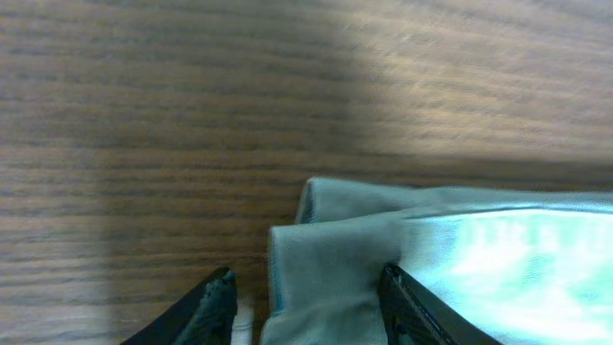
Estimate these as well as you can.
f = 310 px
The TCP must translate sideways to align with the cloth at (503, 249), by 7.2 centimeters right.
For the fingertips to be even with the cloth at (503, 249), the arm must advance 1.9 centimeters.
